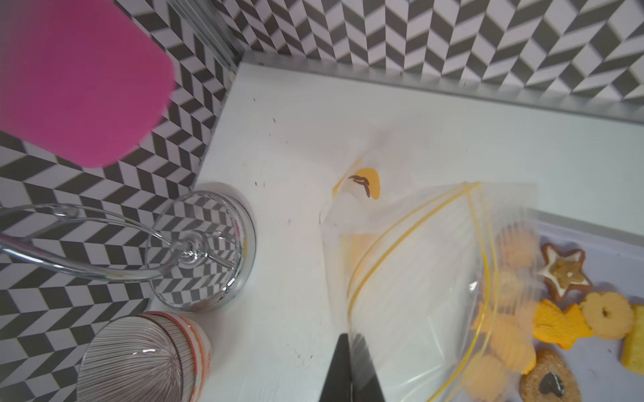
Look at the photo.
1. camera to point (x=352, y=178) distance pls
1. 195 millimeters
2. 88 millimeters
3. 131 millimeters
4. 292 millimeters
4. 292 millimeters
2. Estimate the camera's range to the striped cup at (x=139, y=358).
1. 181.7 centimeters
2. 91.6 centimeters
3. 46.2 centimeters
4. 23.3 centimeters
4. 23.3 centimeters
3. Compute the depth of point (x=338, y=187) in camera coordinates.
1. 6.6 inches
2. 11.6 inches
2. 11.6 inches
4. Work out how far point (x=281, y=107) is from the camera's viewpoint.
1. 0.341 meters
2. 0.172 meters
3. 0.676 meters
1. 0.341 meters
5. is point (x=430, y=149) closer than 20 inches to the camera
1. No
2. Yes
2. Yes
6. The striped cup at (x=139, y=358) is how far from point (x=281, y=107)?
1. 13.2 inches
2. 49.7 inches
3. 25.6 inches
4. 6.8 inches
1. 13.2 inches
